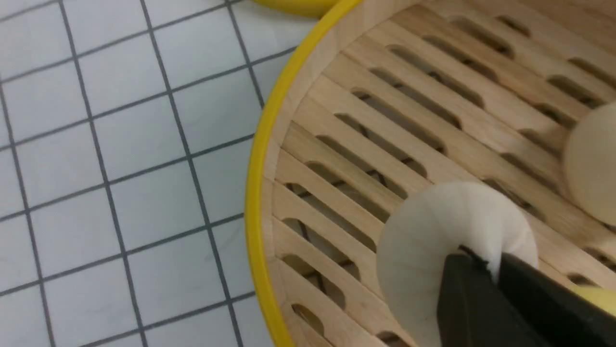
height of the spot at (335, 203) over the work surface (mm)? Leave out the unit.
28
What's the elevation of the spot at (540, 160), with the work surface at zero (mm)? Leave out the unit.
29
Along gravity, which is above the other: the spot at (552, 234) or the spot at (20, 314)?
spot at (552, 234)
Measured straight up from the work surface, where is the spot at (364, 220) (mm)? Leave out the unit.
28
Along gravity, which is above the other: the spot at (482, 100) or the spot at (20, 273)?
spot at (482, 100)
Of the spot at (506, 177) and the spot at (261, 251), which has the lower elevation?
spot at (506, 177)
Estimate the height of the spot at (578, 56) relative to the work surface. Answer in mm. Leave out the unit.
27
